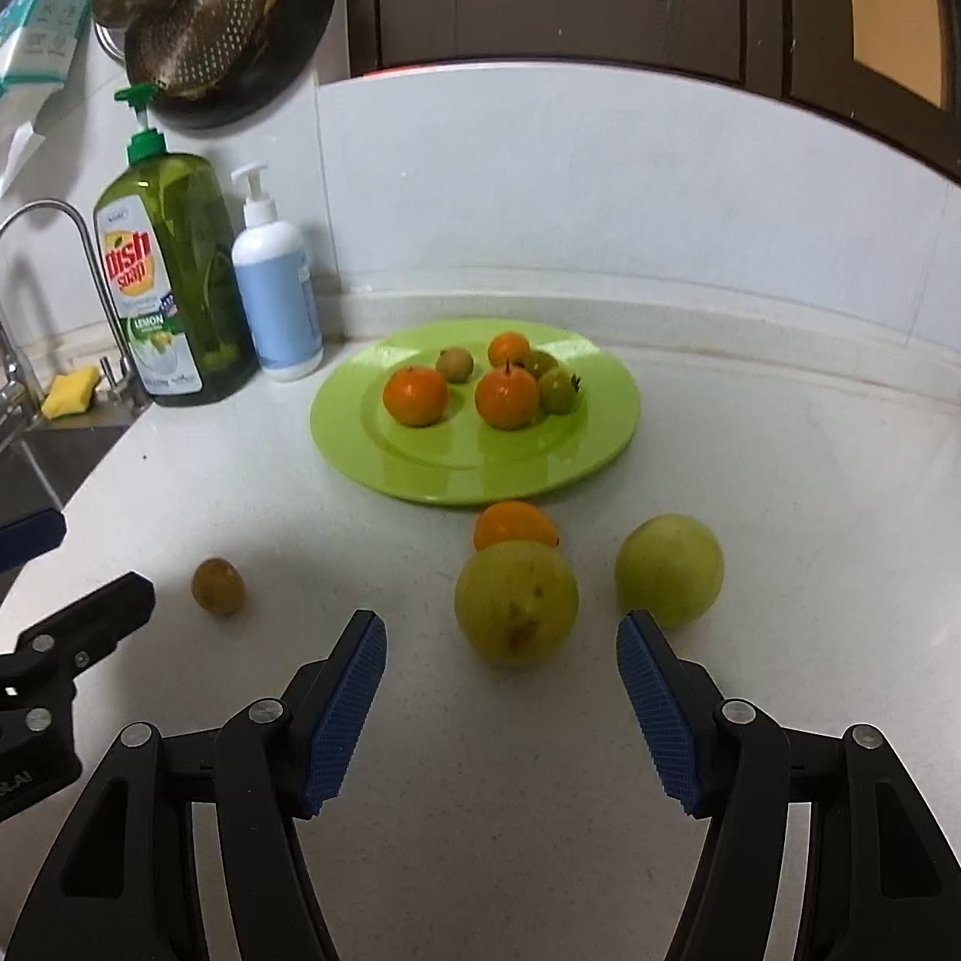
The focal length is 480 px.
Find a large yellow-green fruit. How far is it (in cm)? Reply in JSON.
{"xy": [517, 594], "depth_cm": 16.5}
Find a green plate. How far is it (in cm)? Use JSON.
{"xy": [453, 463], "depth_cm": 28.1}
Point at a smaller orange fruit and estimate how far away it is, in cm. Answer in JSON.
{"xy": [509, 348], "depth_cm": 33.7}
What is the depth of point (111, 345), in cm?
43.5
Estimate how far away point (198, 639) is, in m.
0.195
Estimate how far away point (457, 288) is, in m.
0.395
